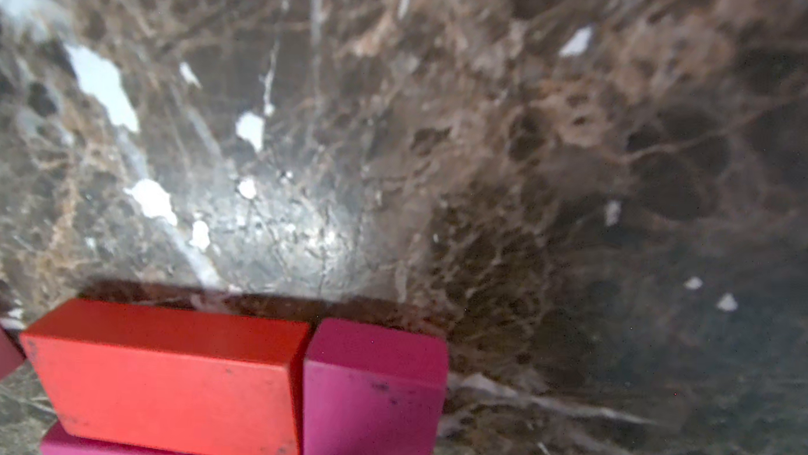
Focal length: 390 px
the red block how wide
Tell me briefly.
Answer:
Best guess: 32 mm.
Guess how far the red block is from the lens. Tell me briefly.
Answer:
Estimated at 83 mm.
